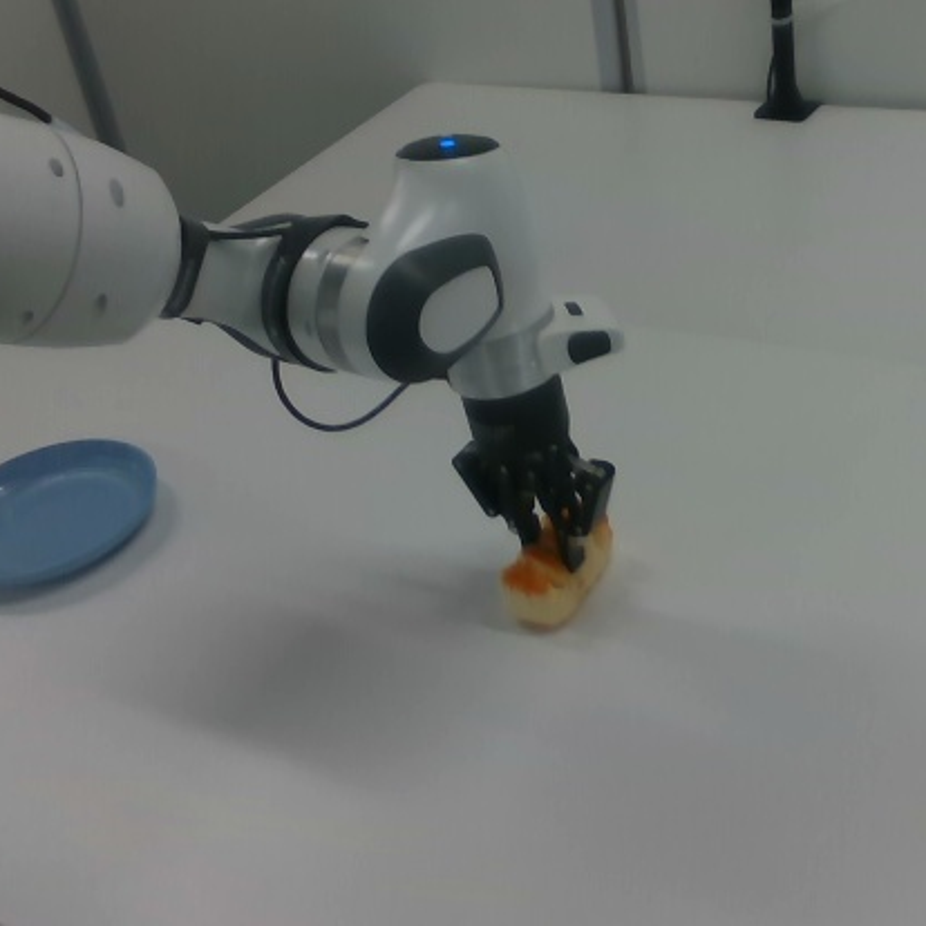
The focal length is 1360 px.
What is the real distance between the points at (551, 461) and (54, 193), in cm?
45.4
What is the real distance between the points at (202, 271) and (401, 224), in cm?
12.7
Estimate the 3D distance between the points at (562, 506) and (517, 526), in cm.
5.2
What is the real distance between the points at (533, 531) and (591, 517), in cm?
8.2
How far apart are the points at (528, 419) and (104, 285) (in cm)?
37.5
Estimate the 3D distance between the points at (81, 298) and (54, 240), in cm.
3.3
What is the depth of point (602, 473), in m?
0.995
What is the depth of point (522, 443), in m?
0.974
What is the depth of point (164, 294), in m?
0.693
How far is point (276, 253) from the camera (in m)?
0.878
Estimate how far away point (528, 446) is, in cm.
97.6
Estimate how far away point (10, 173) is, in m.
0.612
